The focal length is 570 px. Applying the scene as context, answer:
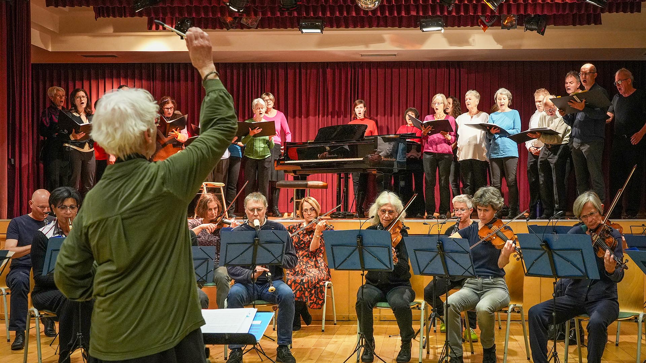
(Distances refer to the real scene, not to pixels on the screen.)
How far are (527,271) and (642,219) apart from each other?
3.32m

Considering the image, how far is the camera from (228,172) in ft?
26.9

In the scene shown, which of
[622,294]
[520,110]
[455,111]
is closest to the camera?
[622,294]

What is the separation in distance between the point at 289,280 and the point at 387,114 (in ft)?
16.5

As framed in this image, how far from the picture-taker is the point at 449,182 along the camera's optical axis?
7660mm

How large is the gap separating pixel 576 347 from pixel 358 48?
5.55 metres

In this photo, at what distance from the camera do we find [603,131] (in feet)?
21.7

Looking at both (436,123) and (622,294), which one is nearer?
(622,294)

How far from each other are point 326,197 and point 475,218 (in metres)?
3.13

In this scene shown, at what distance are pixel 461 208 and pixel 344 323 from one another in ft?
6.36

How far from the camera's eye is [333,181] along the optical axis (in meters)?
9.95

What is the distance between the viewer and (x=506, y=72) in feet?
31.4

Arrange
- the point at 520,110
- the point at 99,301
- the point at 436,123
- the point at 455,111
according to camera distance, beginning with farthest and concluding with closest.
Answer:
the point at 520,110 > the point at 455,111 > the point at 436,123 > the point at 99,301

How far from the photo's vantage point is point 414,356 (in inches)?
195

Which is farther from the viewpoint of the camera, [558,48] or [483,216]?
[558,48]

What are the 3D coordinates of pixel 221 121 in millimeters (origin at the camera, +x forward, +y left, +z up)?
(1736, 310, 184)

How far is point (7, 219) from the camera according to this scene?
22.8 ft

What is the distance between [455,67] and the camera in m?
9.70

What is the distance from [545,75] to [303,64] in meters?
4.08

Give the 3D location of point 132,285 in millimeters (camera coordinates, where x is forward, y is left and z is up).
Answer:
(1646, 552, -301)

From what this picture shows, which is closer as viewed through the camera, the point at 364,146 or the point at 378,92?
the point at 364,146

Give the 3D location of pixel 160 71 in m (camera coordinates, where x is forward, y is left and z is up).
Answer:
(9.98, 2.84, 1.94)

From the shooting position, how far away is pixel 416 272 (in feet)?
14.6
